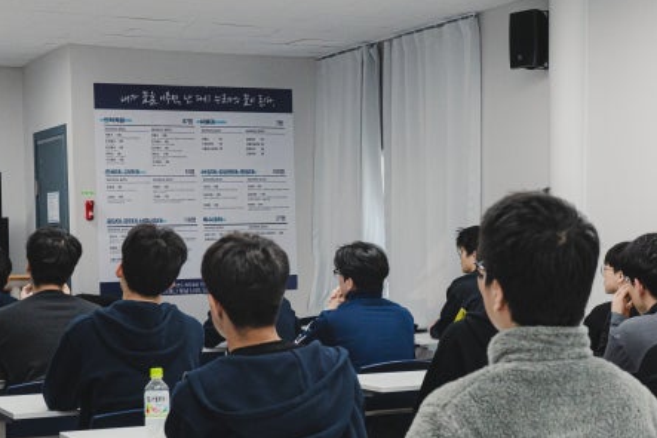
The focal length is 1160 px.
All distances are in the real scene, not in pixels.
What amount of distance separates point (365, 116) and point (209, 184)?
1.41 m

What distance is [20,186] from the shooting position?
33.1 feet

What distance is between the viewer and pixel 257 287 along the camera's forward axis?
2.98 meters

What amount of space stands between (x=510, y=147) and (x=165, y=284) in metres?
4.03

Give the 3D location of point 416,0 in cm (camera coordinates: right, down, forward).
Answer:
(56, -138, 744)

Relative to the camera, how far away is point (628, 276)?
422 centimetres

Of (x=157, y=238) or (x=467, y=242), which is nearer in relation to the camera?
(x=157, y=238)

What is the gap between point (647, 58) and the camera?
21.2ft

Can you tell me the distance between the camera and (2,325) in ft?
15.6

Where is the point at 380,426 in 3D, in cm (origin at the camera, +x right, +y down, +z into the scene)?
(22, 87, 484)

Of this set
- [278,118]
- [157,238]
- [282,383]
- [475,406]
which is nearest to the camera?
[475,406]

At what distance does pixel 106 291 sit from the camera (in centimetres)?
916

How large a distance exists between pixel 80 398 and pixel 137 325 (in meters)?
0.30

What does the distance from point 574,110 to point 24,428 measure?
3.89 meters

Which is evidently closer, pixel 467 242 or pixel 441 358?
pixel 441 358

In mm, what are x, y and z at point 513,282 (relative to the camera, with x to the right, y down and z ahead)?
(307, 106, 1915)

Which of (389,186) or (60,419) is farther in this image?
(389,186)

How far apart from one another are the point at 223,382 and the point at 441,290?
5.36m

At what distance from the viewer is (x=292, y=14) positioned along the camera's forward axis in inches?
309

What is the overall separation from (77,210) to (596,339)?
490 centimetres

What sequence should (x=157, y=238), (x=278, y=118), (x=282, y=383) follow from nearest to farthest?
1. (x=282, y=383)
2. (x=157, y=238)
3. (x=278, y=118)

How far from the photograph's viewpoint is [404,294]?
8515mm

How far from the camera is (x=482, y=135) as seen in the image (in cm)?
785
